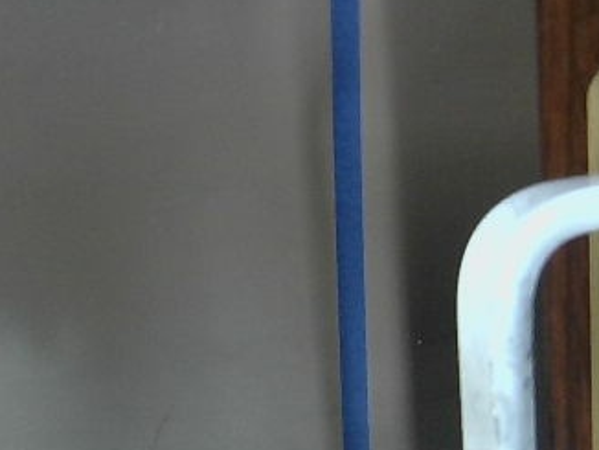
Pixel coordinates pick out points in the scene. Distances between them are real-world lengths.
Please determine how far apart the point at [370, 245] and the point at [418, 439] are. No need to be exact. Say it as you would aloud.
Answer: Seven centimetres.
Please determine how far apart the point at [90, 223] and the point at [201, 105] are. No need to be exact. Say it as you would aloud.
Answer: Five centimetres.
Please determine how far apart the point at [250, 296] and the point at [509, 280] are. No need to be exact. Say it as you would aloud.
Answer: Fifteen centimetres.
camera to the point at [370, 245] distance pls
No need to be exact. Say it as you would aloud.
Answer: Thirty centimetres.
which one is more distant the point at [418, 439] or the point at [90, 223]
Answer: The point at [418, 439].
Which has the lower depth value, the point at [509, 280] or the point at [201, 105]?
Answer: The point at [509, 280].
